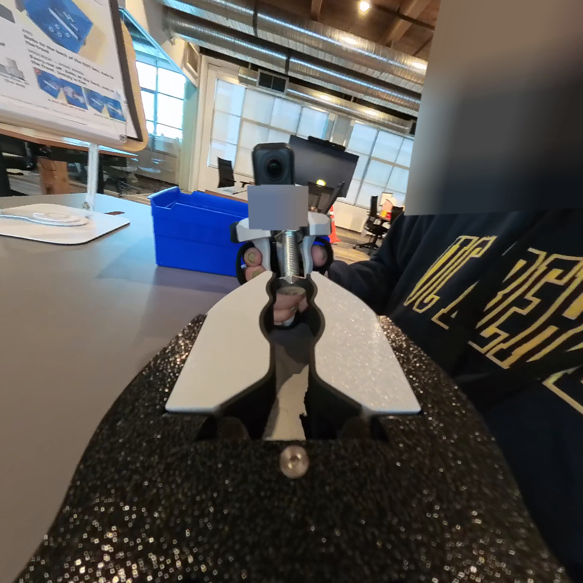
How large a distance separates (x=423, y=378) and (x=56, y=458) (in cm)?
19.3

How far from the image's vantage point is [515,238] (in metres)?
0.199

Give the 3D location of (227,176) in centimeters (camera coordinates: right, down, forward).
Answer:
(-104.8, -188.9, 403.0)

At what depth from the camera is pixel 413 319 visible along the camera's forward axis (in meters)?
0.255

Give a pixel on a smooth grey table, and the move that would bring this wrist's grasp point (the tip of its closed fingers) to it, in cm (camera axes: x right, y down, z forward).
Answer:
(79, 315), offset (-21.1, 3.3, 9.9)

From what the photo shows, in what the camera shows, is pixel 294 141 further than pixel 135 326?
Yes

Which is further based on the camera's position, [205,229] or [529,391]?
[205,229]

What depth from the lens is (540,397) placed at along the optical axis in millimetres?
135

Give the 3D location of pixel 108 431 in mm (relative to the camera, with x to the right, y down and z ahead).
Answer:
(-43, 33, 58)

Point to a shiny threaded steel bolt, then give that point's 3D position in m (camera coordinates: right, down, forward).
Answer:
(288, 255), at (-0.001, -0.020, 0.134)

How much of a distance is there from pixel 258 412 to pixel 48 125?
539mm

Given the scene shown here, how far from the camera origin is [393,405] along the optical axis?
6.4 cm

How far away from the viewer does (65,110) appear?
0.391m

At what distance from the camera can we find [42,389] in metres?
0.168

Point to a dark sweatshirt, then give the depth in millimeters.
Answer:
(473, 299), 204 millimeters

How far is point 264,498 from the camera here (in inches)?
1.76

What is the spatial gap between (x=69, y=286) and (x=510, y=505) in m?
0.383

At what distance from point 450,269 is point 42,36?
2.121 ft

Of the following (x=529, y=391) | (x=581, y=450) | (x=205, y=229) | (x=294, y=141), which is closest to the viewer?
(x=581, y=450)

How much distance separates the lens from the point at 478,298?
20.1cm
